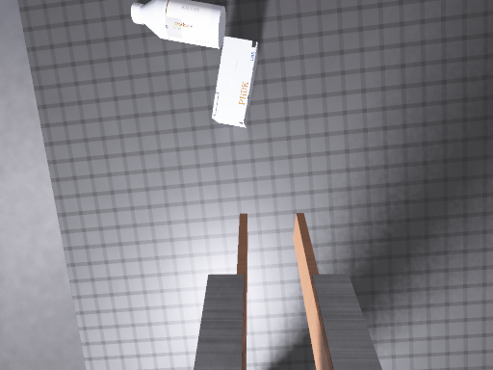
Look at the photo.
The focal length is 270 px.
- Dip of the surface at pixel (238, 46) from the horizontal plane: 0 degrees
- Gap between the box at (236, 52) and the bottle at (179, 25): 15 mm
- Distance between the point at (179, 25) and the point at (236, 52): 107 mm
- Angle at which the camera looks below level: 83 degrees
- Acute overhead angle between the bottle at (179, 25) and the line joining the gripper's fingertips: 11 degrees
